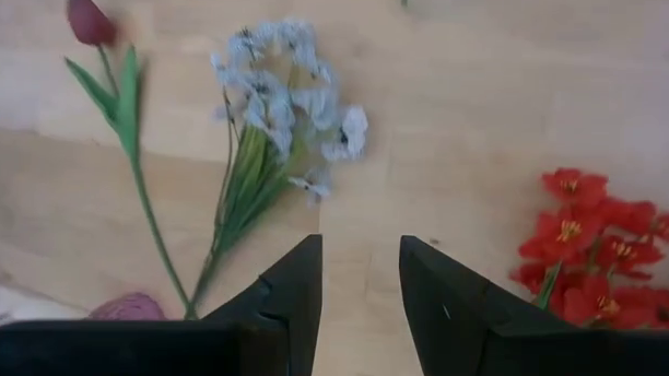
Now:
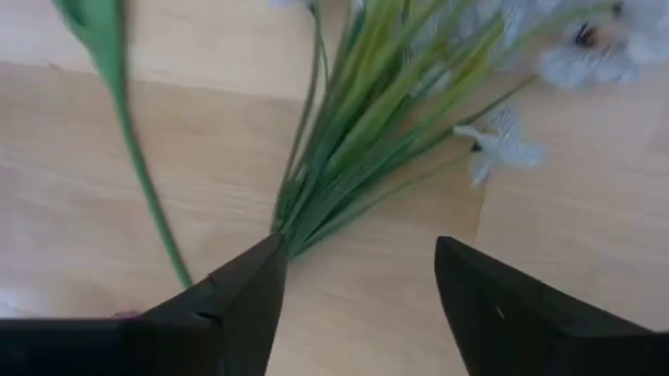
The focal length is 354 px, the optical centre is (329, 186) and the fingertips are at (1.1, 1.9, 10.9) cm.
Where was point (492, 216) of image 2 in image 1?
[320, 222]
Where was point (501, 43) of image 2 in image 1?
[304, 140]
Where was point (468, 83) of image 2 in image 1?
[295, 158]
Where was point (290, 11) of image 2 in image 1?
[221, 121]
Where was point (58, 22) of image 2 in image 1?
[101, 118]
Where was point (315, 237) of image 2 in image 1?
[238, 236]
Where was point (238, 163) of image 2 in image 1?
[196, 196]
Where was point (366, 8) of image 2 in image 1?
[249, 120]
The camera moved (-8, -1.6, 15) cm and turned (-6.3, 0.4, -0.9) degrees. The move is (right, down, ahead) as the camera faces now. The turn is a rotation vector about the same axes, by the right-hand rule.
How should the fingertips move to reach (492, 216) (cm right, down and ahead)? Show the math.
Same point in image 1: (320, 222)
Lens distortion: small
With the camera's turn undone = (320, 222) rotated by (6.3, -0.4, 0.9) degrees = (317, 183)
Parallax in x = 317 - 492 = -175 px
Pixels from centre = 317 - 329 = -12 px
Depth = (focal length * move right - pixels from centre * move ahead) / parallax = (354 * (-8) - (-12) * 15) / (-175) = (-2832 - (-180)) / (-175) = -2652 / (-175) = 15.2 cm
Right of the camera = (x - centre x) * depth / focal length = (492 - 329) * 15.2 / 354 = 7.0 cm
Down from the camera = (y - centre y) * depth / focal length = (216 - 186) * 15.2 / 354 = 1.3 cm
From the fingertips = (right, down, depth) - fingertips = (7.0, 1.3, 15.2) - (1.1, 1.9, 10.9) = (5.9, -0.6, 4.3) cm
Would closing now pinch that exact spot? no
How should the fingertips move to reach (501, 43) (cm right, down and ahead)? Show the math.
Same point in image 1: (304, 140)
Lens distortion: small
With the camera's turn undone = (304, 140) rotated by (6.3, -0.4, 0.9) degrees = (302, 99)
Parallax in x = 302 - 501 = -199 px
Pixels from centre = 302 - 329 = -27 px
Depth = (focal length * move right - pixels from centre * move ahead) / parallax = (354 * (-8) - (-27) * 15) / (-199) = (-2832 - (-405)) / (-199) = -2427 / (-199) = 12.2 cm
Right of the camera = (x - centre x) * depth / focal length = (501 - 329) * 12.2 / 354 = 5.9 cm
Down from the camera = (y - centre y) * depth / focal length = (43 - 186) * 12.2 / 354 = -4.9 cm
From the fingertips = (right, down, depth) - fingertips = (5.9, -4.9, 12.2) - (1.1, 1.9, 10.9) = (4.8, -6.8, 1.3) cm
Would closing now pinch that exact spot? no
